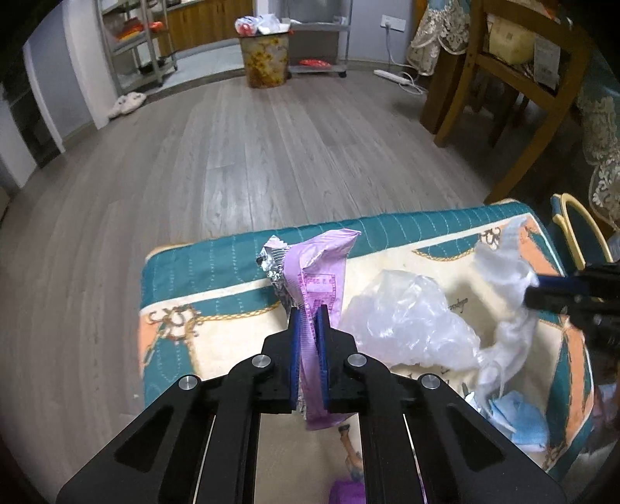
Query: How far from pixel (409,177) is pixel (183,123)? Use inches. Just the number.
Result: 34.7
Query: How far away does pixel (409,177) sit from the point where this was shot? Use inches. Just the number.
Result: 23.6
Query: whats closer to the camera pixel (118,204) or pixel (331,233)
Result: pixel (331,233)
Query: Give me the depth of pixel (373,157). Use inches. Just the number.
Result: 25.0
Query: How far apart are pixel (331,233) and pixel (464,120) in real space, point to point? Use inches. Just the number.
Result: 50.4
Query: how far away is pixel (155,378) from pixel (118,204)
Use inches. Just the number.
Result: 26.3
Query: i need the depth for pixel (155,378)
Use inches. Just the number.
Result: 5.4
Query: Estimate depth: pixel (464,120). Use inches. Just the number.
Result: 34.8
